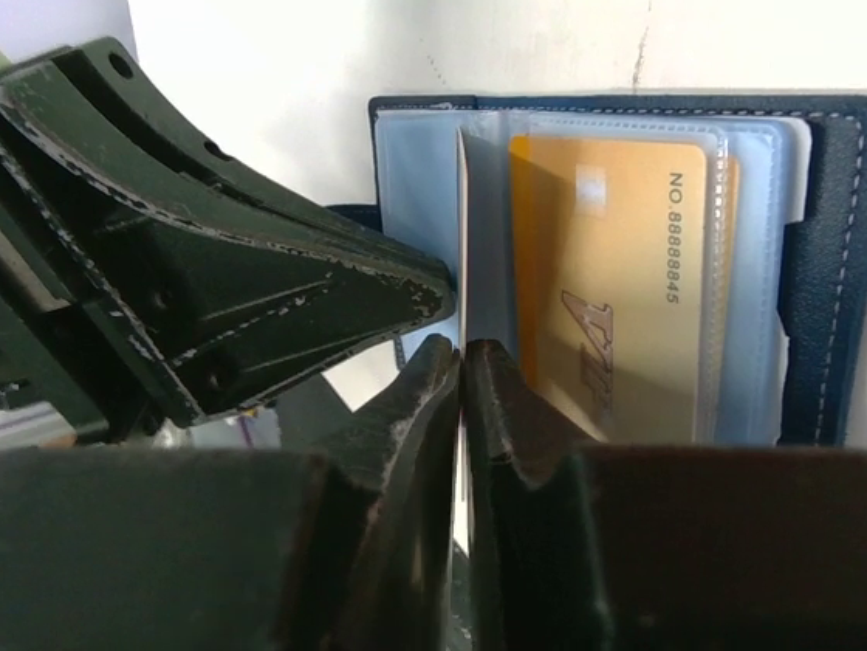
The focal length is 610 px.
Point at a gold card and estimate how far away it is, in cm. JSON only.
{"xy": [606, 210], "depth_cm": 12.7}
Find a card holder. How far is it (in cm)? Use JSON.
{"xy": [829, 248], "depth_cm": 9.9}
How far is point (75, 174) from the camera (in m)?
0.140
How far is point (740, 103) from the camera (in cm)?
10.7
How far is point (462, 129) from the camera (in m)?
0.163
